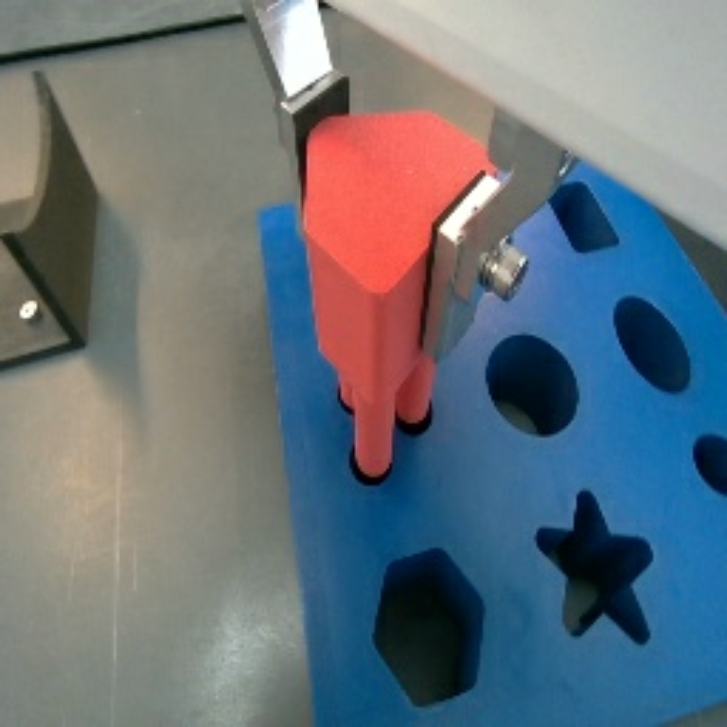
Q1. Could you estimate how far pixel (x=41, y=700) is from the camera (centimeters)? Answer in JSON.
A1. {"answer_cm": 20.0}

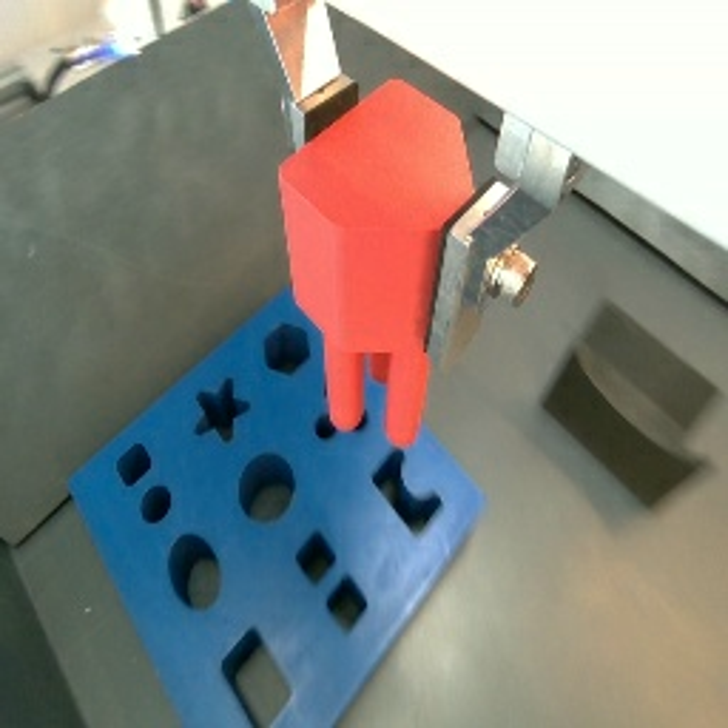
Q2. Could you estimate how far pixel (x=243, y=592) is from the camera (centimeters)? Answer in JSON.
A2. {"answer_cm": 30.8}

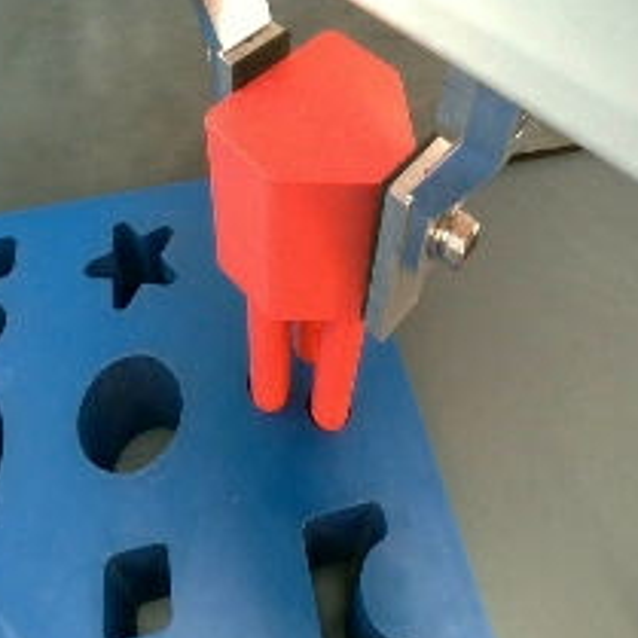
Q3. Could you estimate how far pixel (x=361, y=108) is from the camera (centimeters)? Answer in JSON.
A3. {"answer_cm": 13.5}

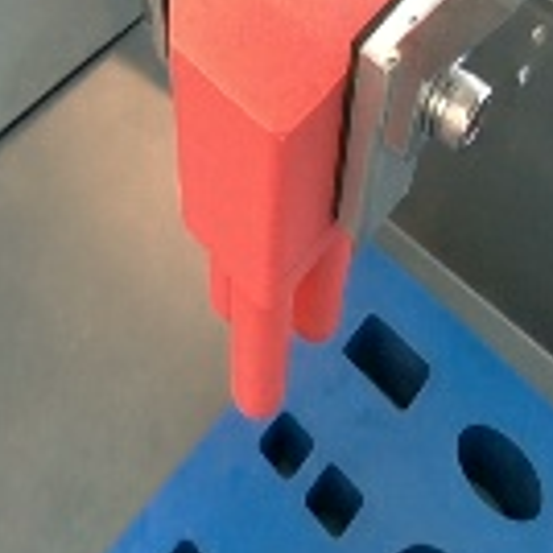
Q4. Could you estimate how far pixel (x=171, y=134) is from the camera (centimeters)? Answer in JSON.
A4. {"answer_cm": 50.8}

